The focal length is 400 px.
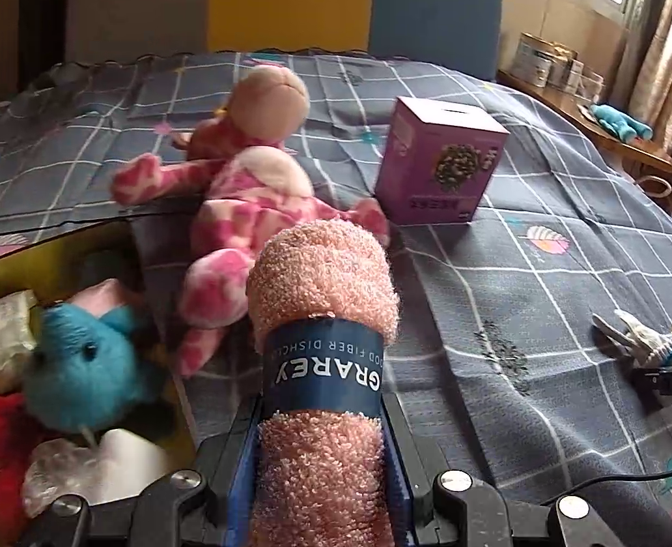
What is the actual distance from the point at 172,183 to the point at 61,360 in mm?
167

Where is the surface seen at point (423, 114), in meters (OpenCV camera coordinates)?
(0.077, -0.140, 0.327)

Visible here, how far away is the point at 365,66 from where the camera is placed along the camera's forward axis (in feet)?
2.486

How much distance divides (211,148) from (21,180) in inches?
11.33

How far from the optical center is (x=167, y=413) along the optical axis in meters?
0.201

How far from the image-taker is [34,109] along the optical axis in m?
0.583

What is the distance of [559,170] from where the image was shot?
0.555 m

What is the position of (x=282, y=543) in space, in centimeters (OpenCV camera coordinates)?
(-1.2, 6.4, 7.9)

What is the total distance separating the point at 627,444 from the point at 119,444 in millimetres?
351

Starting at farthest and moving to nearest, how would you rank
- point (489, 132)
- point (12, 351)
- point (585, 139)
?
point (585, 139) → point (489, 132) → point (12, 351)

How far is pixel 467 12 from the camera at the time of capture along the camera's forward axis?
0.829 metres

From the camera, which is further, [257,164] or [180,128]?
[180,128]

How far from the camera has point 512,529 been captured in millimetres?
63

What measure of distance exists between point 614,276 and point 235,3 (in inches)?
35.38

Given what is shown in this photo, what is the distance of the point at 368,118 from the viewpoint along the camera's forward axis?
609 millimetres

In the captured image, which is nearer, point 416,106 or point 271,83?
point 271,83

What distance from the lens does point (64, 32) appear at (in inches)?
27.01

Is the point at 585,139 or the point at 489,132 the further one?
the point at 585,139

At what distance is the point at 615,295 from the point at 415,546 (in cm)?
44.5

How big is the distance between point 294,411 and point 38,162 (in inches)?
21.03

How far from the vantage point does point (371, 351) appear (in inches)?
4.39

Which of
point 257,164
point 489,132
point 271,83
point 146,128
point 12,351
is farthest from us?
point 146,128

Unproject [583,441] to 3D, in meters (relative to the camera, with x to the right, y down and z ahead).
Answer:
(0.178, 0.115, 0.227)
